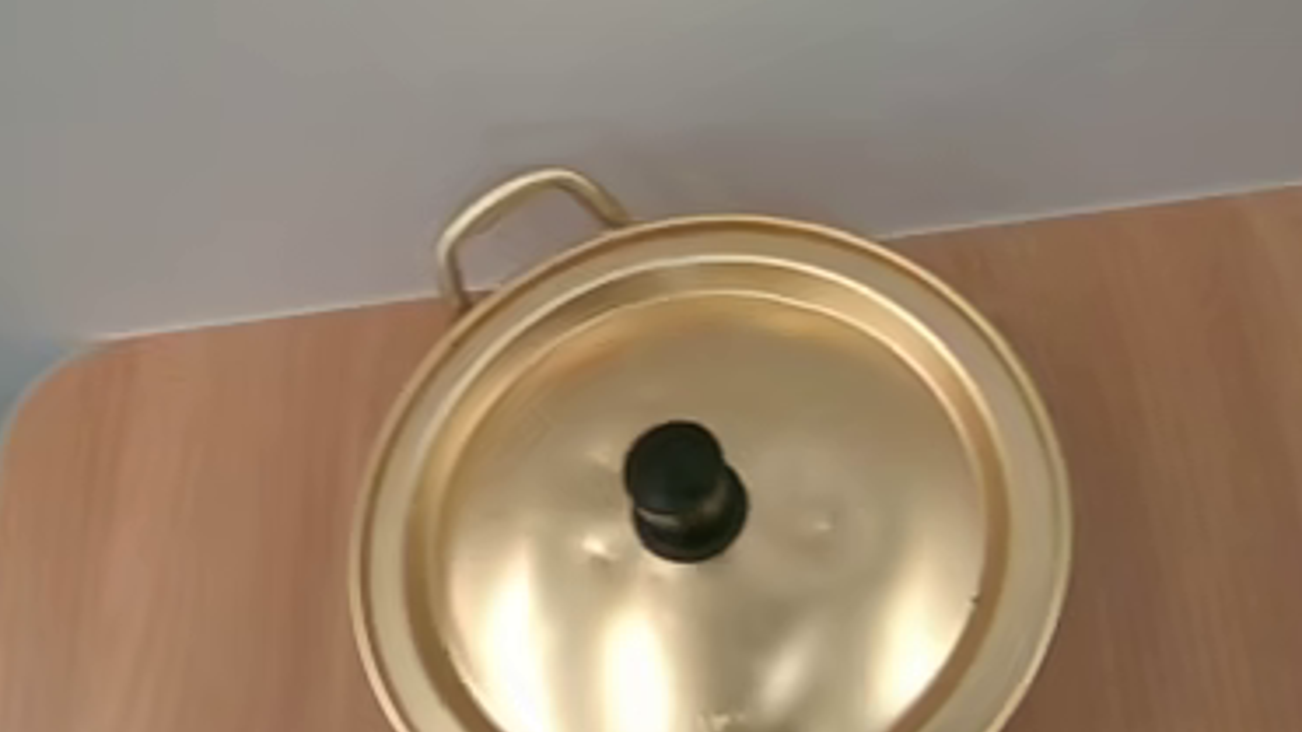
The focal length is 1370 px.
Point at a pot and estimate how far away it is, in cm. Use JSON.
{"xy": [708, 555], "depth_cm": 31.7}
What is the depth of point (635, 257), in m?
0.36
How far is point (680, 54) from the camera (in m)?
0.35
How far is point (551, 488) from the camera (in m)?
0.34
